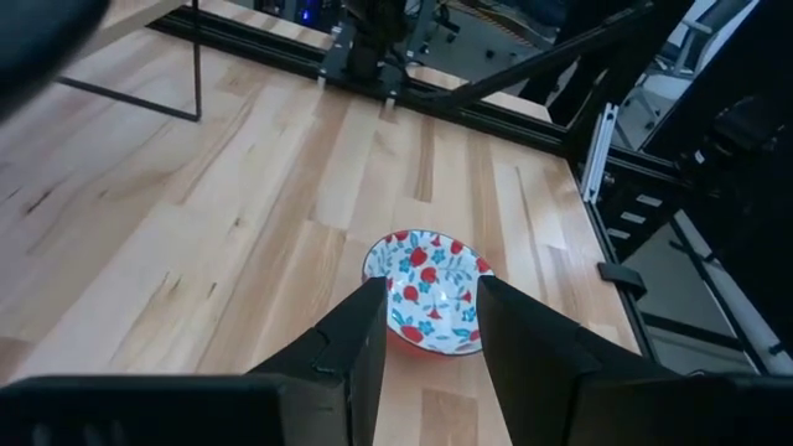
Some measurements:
Prompt: How far ahead, along the approach direction, is the flowered bowl at (430,266) from the gripper fingers? Report lengths in centimeters. Answer in JSON.
Response: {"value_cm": 23.8}

